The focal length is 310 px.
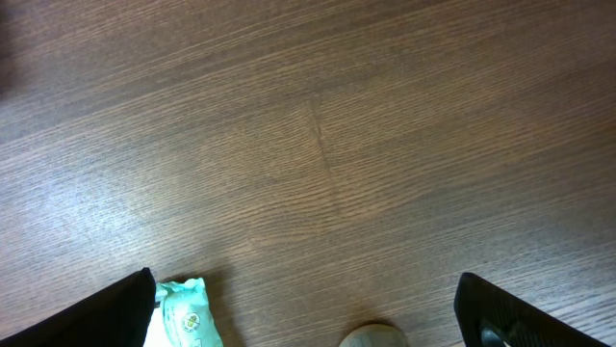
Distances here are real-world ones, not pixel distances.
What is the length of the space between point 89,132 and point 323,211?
0.20 m

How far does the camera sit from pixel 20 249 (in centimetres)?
24.9

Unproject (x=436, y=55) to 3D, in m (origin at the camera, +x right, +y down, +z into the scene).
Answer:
(0.104, -0.092, 0.245)

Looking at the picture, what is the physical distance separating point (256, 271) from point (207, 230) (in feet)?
0.17

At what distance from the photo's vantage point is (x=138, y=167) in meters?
0.25

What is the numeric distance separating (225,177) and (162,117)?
70 millimetres

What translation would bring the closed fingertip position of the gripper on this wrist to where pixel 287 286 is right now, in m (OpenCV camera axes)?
(-0.014, 0.055, 0.152)

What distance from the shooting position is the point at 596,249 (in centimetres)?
24.4

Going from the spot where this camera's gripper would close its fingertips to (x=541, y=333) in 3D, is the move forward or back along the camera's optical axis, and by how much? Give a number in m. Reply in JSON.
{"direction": "back", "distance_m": 0.033}

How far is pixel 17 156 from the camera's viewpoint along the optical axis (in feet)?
0.82

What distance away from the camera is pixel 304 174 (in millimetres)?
246

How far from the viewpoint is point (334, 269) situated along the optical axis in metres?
0.25

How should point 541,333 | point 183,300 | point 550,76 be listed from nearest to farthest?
1. point 541,333
2. point 183,300
3. point 550,76

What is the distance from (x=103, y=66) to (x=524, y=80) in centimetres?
33.5

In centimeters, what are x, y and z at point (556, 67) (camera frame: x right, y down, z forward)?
(19.9, -8.3, 24.4)

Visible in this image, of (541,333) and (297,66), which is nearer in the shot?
(541,333)

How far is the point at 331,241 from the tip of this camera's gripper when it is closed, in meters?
0.15

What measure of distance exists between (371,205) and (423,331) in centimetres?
10.8

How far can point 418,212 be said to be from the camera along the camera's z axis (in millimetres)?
245

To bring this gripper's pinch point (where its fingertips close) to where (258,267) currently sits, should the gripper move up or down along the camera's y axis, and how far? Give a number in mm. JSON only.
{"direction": "down", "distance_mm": 40}

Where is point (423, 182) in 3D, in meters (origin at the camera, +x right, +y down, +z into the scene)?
(0.094, 0.008, 0.245)

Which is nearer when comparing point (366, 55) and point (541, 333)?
point (541, 333)

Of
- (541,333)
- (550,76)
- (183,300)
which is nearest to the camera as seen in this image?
(541,333)

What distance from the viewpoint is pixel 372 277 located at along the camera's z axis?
0.25 meters

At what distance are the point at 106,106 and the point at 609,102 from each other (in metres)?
0.40

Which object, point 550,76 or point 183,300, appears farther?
point 550,76

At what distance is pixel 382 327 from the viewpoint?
24.4 cm
